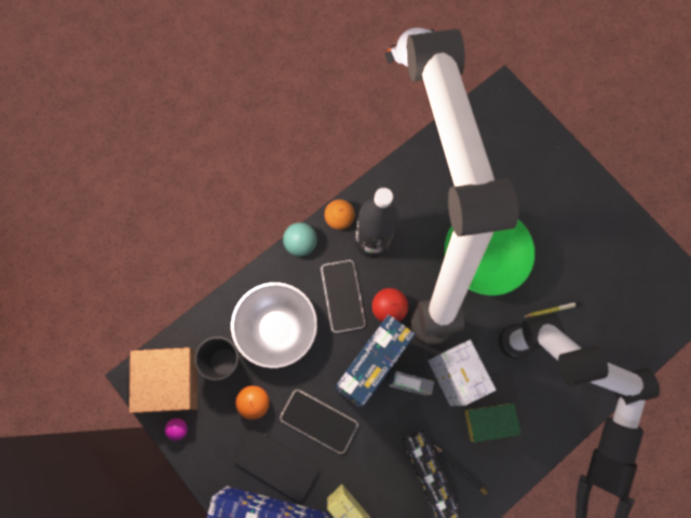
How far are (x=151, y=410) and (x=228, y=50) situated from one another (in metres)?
1.73

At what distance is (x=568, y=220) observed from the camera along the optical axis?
1.43 m

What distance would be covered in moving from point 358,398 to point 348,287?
310mm

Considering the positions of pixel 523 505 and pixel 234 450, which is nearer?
pixel 234 450

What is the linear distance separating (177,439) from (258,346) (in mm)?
240

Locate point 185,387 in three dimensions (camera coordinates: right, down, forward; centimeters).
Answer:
(-31.0, 24.9, 124.4)

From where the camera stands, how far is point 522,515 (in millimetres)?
2173

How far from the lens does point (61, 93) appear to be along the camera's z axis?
2.49 m

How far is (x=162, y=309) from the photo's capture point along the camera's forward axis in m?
2.31

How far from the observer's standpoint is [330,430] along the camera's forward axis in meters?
1.30

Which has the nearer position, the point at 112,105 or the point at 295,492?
the point at 295,492

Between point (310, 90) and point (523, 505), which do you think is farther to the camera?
point (310, 90)

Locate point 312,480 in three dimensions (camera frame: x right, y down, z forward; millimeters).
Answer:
(-65, 441, 1280)

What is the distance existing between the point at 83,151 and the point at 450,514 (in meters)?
1.91

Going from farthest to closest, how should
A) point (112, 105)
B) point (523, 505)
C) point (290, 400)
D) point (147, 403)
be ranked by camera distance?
point (112, 105)
point (523, 505)
point (290, 400)
point (147, 403)

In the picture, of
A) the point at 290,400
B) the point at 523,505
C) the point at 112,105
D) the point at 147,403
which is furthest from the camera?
the point at 112,105

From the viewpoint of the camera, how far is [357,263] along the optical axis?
1.39 m

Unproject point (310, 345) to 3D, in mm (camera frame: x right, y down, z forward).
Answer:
(-70, 174, 1289)

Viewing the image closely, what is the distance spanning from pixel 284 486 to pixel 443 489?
312 mm

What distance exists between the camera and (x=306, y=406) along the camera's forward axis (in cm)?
131.3

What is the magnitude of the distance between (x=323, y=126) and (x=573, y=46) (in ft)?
3.50

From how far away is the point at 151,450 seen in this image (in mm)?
2057

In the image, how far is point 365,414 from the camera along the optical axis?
1.32 m
